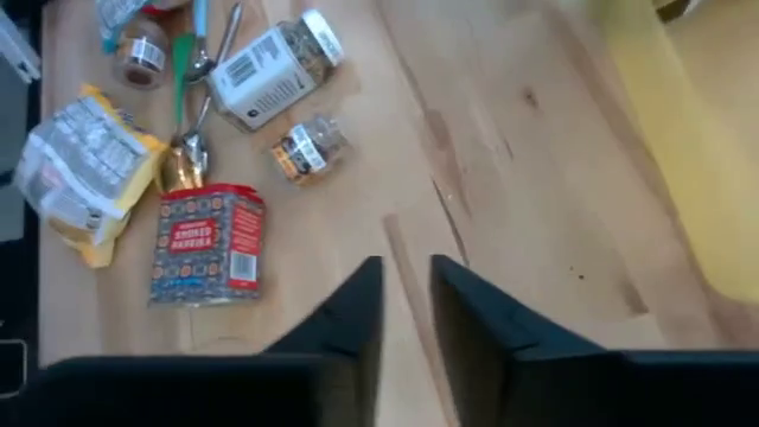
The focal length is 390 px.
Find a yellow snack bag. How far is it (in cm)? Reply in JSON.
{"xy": [82, 176], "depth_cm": 31.2}
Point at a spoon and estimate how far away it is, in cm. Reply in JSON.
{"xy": [186, 160], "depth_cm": 32.2}
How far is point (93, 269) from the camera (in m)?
0.336
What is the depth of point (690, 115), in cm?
23.9
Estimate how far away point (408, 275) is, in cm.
26.1
